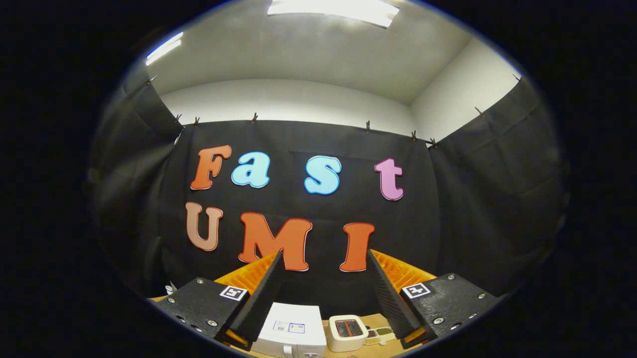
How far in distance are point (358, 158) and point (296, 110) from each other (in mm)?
1820

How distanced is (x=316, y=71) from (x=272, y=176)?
261.7 cm

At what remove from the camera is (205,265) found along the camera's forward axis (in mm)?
598

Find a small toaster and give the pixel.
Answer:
(349, 331)

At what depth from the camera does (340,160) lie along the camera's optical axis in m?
0.834

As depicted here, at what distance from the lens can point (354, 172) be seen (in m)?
0.815

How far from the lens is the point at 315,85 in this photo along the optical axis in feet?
7.934

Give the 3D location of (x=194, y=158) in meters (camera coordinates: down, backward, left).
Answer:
(-0.196, -0.789, 0.824)

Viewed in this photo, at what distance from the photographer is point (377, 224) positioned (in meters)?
0.725

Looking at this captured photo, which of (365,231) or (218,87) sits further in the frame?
(218,87)

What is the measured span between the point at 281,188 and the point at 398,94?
3091 mm

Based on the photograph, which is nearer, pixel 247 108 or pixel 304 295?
pixel 304 295

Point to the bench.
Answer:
(375, 317)

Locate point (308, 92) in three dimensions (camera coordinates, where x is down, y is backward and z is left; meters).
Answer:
(-1.797, -2.326, 0.253)

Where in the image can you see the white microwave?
(291, 328)

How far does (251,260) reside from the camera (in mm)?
627

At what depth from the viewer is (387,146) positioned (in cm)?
91.6

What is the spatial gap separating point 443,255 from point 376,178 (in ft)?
2.174

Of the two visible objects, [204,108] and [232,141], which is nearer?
[232,141]

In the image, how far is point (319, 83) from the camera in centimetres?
246.0
